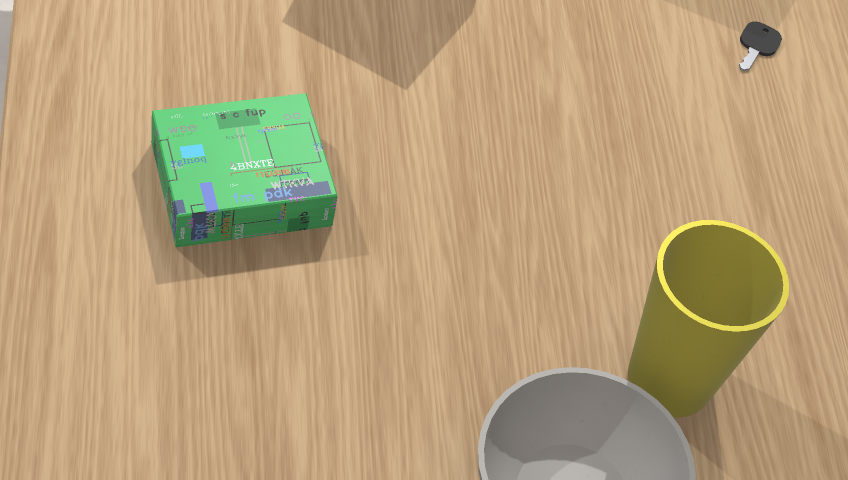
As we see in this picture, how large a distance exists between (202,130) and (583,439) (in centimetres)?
26.6

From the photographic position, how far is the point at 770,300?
0.82 m

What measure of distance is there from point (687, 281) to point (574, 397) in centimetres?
8.5

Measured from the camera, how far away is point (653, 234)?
0.95 metres

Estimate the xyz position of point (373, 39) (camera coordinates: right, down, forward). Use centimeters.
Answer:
(-3.1, -12.2, 100.6)

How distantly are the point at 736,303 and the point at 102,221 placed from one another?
0.34 meters

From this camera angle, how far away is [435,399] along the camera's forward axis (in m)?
0.86

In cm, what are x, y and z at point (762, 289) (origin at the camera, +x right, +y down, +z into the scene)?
(17.0, 2.5, 83.5)

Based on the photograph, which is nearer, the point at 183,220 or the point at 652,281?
the point at 652,281

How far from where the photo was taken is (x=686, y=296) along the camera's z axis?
87.0cm

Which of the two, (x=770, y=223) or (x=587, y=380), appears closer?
(x=587, y=380)

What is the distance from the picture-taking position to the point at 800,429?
884 mm

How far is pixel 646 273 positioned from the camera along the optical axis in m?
0.93

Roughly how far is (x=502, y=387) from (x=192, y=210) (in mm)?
188

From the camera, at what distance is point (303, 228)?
2.991 feet

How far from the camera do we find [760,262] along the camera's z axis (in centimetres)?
83.2

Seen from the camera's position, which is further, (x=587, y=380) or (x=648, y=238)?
(x=648, y=238)
